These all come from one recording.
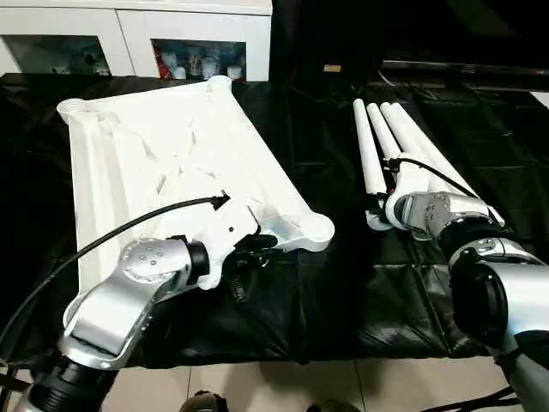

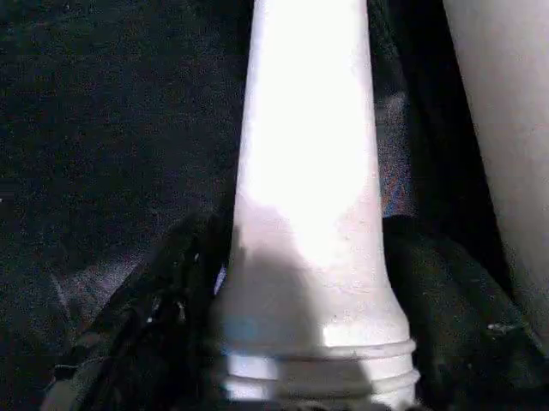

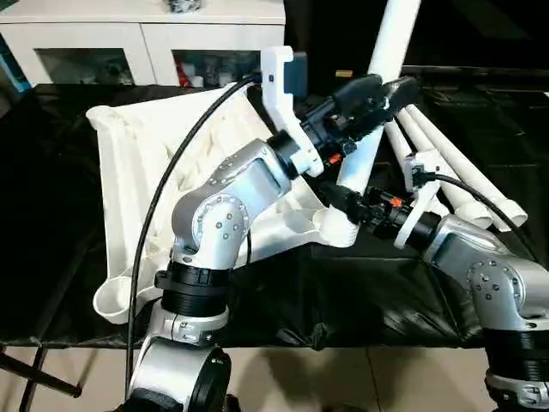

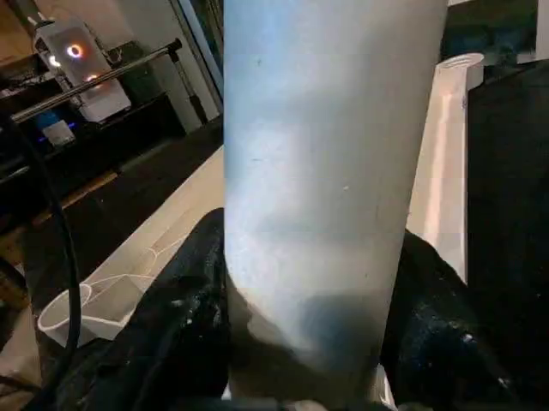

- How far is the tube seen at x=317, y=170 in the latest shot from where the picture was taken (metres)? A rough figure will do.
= 0.06
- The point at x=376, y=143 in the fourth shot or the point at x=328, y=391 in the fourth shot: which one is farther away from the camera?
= point at x=328, y=391 in the fourth shot
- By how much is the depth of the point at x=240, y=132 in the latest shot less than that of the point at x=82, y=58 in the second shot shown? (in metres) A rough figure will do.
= 0.08
